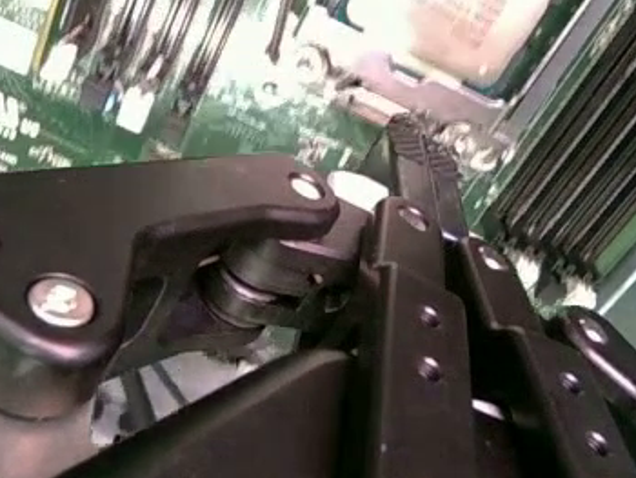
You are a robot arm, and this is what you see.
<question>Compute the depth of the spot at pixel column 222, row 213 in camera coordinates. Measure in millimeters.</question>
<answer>I'd estimate 98 mm.</answer>
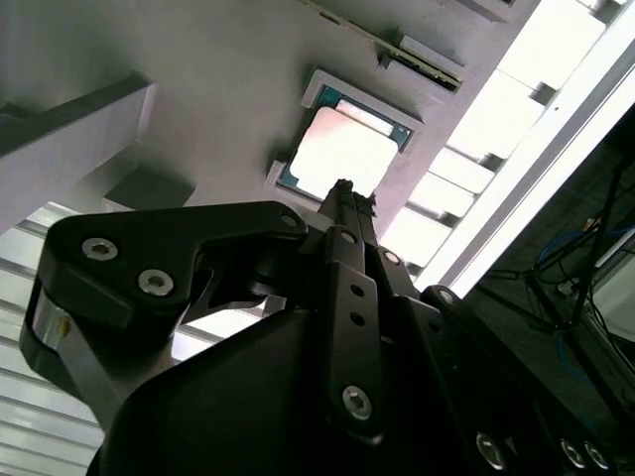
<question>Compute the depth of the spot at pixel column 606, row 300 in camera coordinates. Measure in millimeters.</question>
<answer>I'd estimate 1127 mm.</answer>
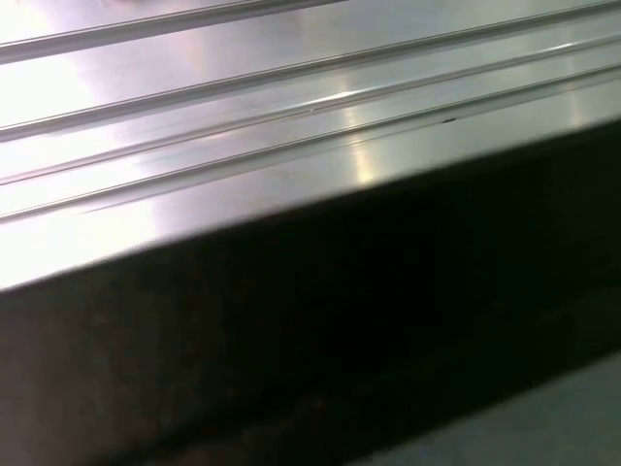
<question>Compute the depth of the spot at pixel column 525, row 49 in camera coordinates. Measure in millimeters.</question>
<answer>I'd estimate 215 mm.</answer>
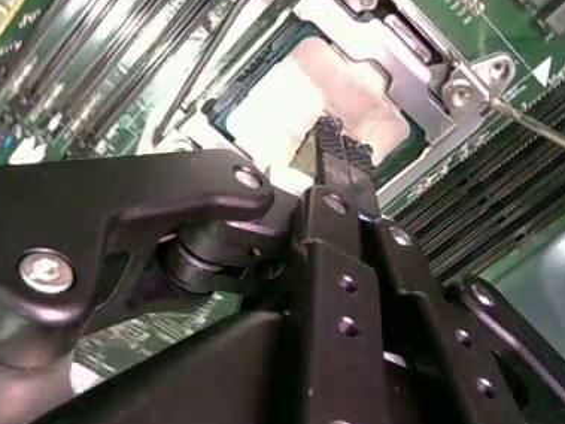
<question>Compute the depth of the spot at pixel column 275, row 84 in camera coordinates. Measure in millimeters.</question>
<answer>I'd estimate 166 mm.</answer>
